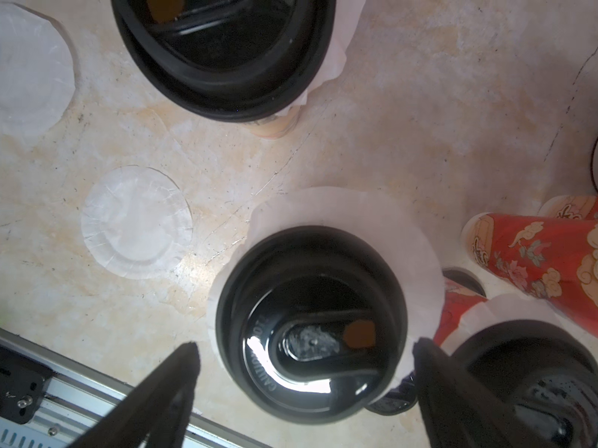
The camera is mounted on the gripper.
How far is it from the fingertips to the glossy black lid @ <311, 321>? Roughly is fine.
Answer:
15 mm
